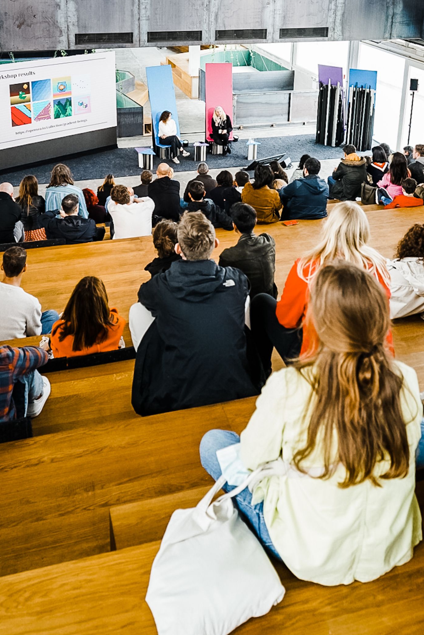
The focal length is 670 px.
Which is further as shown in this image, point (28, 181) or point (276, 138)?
point (276, 138)

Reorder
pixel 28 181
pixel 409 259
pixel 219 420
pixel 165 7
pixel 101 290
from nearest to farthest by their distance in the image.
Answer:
pixel 219 420
pixel 101 290
pixel 409 259
pixel 28 181
pixel 165 7

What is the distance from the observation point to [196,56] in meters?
18.2

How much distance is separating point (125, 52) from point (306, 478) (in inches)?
984

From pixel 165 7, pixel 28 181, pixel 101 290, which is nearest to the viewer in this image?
pixel 101 290

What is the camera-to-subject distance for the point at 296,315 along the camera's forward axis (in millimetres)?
3520

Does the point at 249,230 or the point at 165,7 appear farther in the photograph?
the point at 165,7

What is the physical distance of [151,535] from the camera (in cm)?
255

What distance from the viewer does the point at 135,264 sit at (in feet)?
21.0

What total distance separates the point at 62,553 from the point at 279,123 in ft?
47.5

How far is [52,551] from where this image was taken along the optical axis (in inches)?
104

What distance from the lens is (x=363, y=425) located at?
1.81m

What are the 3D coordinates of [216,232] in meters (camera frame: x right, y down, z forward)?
(0.05, -0.96, 7.53)

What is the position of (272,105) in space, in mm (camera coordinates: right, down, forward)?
(1428, -4971, 15686)

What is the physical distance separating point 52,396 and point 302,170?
9.79m

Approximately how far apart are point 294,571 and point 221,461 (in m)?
0.42

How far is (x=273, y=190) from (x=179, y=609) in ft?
19.9

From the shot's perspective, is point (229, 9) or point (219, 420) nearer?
point (219, 420)

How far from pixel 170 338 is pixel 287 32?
9.51 m

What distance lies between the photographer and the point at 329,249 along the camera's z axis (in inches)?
125

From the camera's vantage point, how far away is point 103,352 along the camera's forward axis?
416 cm

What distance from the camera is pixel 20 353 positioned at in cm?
318

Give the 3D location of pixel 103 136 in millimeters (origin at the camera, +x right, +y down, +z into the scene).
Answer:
(-2254, -3756, 13896)
